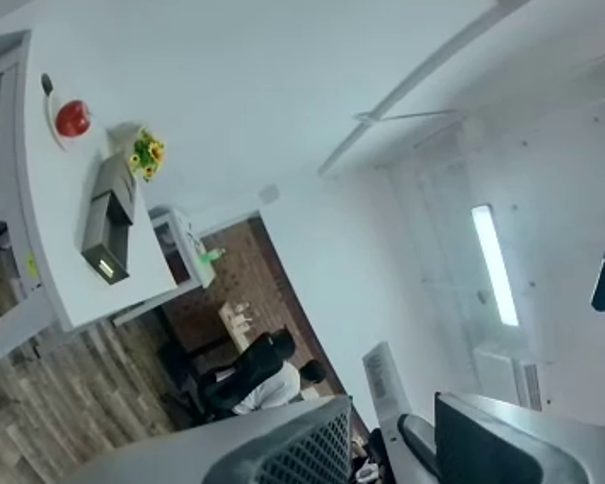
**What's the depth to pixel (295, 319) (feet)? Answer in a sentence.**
The depth of pixel (295, 319) is 10.1 ft.

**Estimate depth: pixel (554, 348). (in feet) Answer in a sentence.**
From the look of it, pixel (554, 348) is 5.8 ft from the camera.

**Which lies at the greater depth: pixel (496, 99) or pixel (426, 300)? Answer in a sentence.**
Of the two, pixel (496, 99) and pixel (426, 300), the farther is pixel (426, 300).

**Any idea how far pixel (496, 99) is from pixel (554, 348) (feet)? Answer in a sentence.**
Between pixel (496, 99) and pixel (554, 348), the distance is 9.0 ft.

